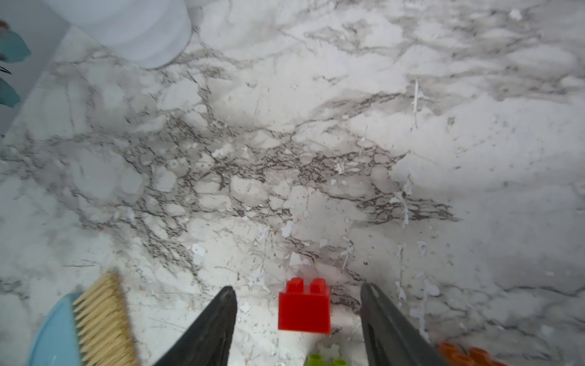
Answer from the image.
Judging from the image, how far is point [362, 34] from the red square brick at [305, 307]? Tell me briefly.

Approximately 23.9 centimeters.

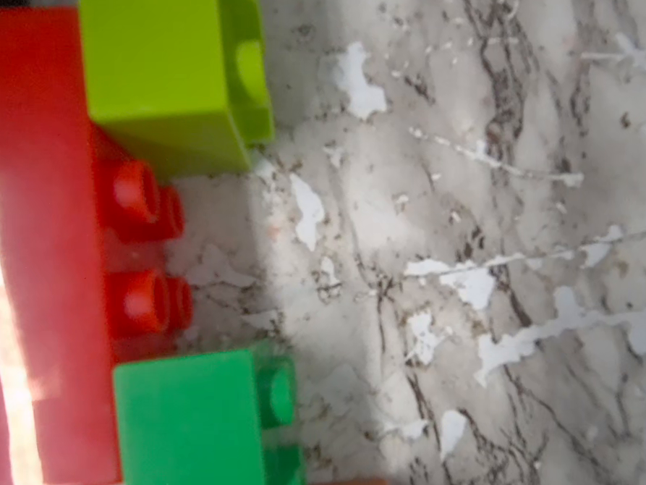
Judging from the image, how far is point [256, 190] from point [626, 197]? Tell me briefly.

Approximately 8.2 centimeters.

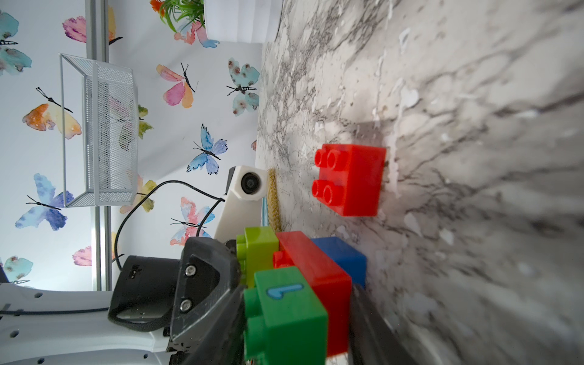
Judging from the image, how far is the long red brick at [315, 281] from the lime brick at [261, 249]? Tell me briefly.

Approximately 4.7 centimeters.

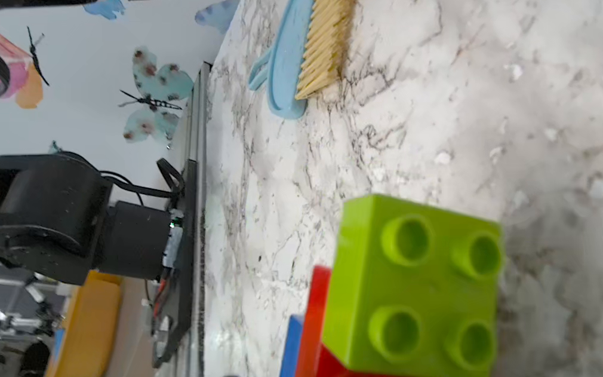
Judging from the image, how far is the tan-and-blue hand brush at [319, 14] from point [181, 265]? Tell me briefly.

Approximately 23.0 centimeters.

